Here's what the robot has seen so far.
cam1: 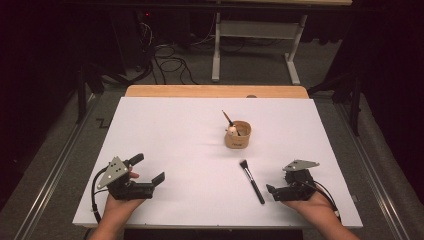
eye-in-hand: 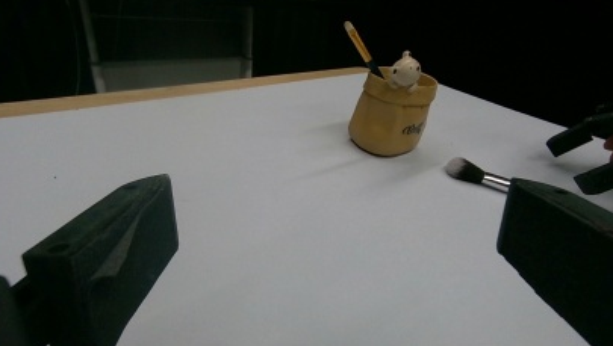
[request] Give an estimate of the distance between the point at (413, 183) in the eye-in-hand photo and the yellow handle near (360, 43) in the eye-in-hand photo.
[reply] 14.6 cm.
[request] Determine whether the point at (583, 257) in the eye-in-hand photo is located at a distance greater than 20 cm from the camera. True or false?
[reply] False.
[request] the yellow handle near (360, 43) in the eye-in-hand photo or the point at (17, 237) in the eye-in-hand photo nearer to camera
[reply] The point at (17, 237) in the eye-in-hand photo.
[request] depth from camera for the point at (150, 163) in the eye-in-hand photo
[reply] 28.7 cm.
